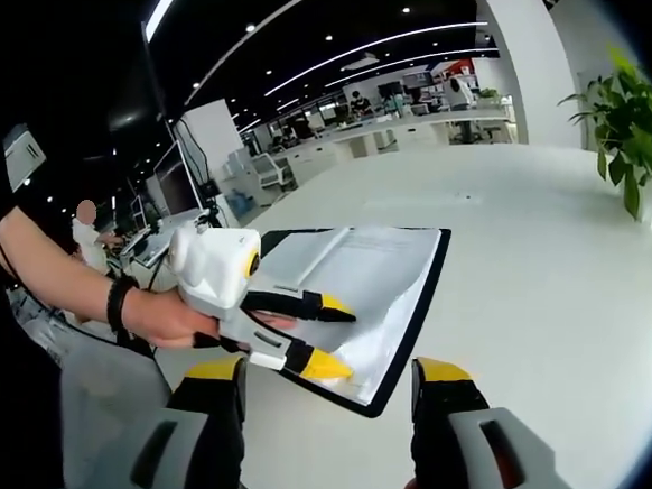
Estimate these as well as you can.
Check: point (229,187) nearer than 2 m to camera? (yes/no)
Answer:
no
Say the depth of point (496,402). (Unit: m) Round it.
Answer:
approximately 0.13 m
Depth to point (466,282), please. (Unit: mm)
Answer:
approximately 260 mm
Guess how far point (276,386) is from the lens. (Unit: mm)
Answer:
approximately 227 mm
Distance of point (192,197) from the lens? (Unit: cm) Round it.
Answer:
approximately 64 cm
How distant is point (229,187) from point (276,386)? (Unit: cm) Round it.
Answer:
approximately 451 cm
